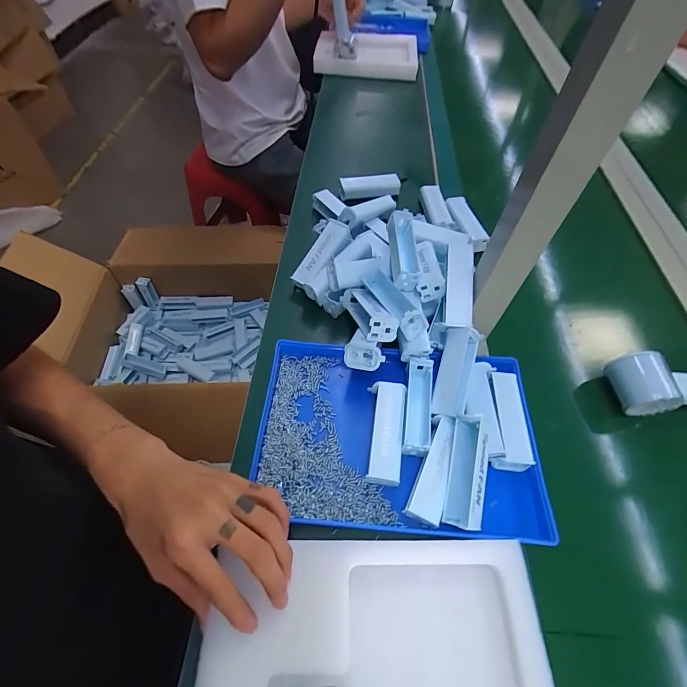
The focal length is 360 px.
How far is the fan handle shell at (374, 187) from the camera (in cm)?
61.7
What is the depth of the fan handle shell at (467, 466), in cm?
33.4
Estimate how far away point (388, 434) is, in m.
0.36
